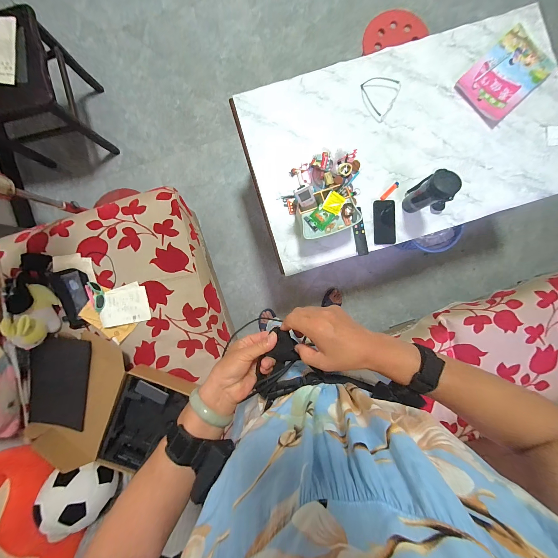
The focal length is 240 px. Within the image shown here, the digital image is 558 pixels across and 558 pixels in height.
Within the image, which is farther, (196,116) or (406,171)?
(196,116)

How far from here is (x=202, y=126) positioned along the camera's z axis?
140.1 cm

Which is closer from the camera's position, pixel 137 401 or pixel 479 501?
pixel 479 501

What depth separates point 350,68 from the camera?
89.5 cm

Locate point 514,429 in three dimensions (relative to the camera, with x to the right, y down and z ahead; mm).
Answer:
(259, 166, 264)

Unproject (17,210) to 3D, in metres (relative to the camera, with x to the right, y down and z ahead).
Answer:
(-1.400, -0.366, 1.283)

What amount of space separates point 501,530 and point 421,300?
1.44 m

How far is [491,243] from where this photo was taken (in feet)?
4.72

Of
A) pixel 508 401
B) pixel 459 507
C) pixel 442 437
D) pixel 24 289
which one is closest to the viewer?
pixel 459 507

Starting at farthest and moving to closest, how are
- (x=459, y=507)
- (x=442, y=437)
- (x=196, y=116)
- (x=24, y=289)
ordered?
(x=196, y=116) > (x=24, y=289) > (x=442, y=437) > (x=459, y=507)

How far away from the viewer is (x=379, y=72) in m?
0.89

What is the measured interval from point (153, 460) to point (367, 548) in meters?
0.27

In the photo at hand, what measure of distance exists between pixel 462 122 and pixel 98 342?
65.13 inches

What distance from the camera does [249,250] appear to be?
140.3 centimetres

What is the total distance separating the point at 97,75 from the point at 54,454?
1904mm

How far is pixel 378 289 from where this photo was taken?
4.696ft

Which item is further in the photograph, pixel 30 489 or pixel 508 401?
pixel 30 489

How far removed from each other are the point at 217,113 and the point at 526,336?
1.90 meters

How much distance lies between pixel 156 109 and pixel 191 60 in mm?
345

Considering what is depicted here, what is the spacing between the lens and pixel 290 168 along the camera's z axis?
884 mm

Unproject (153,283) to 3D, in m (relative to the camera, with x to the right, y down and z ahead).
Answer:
(-0.502, 0.018, 0.960)

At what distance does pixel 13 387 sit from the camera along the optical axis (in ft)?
2.99

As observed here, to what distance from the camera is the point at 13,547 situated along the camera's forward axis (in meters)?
0.83
